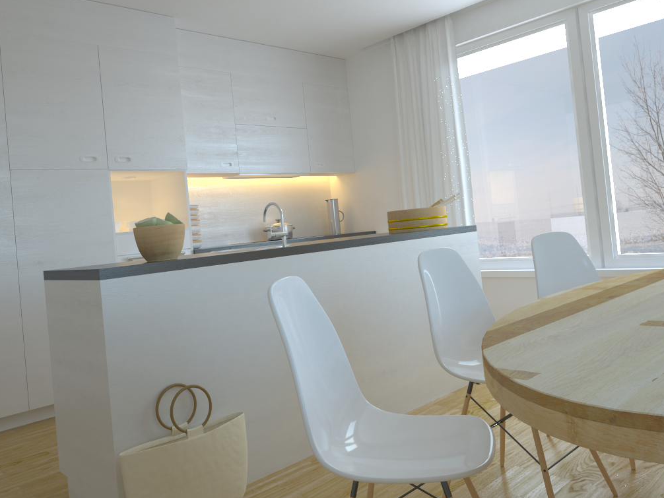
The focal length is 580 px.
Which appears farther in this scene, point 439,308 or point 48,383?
point 48,383

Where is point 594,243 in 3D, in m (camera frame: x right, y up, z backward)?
(1.91, 0.04, -4.26)

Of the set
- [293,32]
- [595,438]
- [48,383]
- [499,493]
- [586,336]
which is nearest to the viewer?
[595,438]

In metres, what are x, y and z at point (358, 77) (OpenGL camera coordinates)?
(0.26, 1.70, -5.69)

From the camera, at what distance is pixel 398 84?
5.28 meters

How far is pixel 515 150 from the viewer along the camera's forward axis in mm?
4664

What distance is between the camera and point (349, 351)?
9.49 feet

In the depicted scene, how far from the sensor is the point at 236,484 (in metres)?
2.27

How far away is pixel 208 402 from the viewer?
2.21m

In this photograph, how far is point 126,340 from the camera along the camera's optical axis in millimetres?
2128

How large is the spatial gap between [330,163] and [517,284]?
82.2 inches

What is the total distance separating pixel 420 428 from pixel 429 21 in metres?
4.14

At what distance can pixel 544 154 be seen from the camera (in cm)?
449

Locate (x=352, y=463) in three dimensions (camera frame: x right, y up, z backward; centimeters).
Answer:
(5, -50, -140)

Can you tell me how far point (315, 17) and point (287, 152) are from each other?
1.23m

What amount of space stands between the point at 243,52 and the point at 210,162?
41.5 inches

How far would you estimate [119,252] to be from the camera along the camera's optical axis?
398 cm

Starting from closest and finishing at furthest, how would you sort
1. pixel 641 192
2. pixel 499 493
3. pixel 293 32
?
pixel 499 493, pixel 641 192, pixel 293 32

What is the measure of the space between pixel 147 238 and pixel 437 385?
6.15 ft

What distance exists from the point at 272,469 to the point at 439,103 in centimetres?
344

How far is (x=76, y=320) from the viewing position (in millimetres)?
2260

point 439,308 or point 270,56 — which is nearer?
point 439,308

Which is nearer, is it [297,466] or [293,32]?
[297,466]
